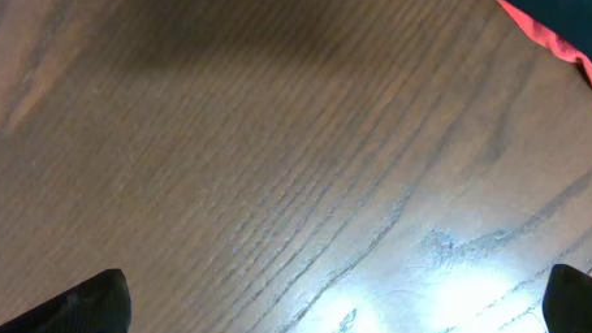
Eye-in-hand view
**What's the distance between the surface at column 564, row 187 and the surface at column 350, row 264 (centimetres)? A rough figure will do.**
about 11 cm

**Please report the distance between the lens and the surface at column 52, row 78. Use centimetres. A rough figure will do.**
about 20 cm

**Depth estimate for the surface at column 159, row 172, please. Use centimetres. A rough figure will do.**
about 21 cm

**I need to know if the surface at column 256, row 117 is closer than 9.1 cm to the camera. (yes/no)**
no

**Quick one: depth of the surface at column 272, row 63 (centimetres)? A rough figure will do.**
about 20 cm

**how far away is the surface at column 544, row 11 from the camera in this shot
Use centimetres. A rough figure will do.**
about 17 cm

